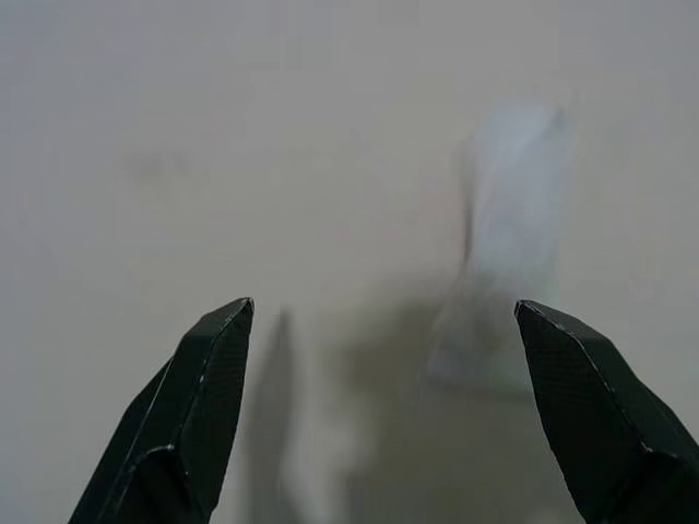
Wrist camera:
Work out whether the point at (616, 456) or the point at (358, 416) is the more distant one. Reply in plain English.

In terms of distance to the camera, between the point at (616, 456) and the point at (358, 416) the larger belongs to the point at (358, 416).

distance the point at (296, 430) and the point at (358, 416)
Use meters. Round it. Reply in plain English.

Going straight from the point at (296, 430) to the point at (358, 416) covers 0.02 meters.

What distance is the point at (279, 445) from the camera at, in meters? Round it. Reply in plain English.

Measured from the camera, the point at (279, 445) is 0.12 meters away.

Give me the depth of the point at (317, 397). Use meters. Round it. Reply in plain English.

From the viewpoint of this photo, the point at (317, 397) is 0.12 meters away.

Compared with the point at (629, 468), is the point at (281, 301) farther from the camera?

Yes.

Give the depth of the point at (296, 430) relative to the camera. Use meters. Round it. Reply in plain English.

The point at (296, 430) sits 0.12 meters from the camera.

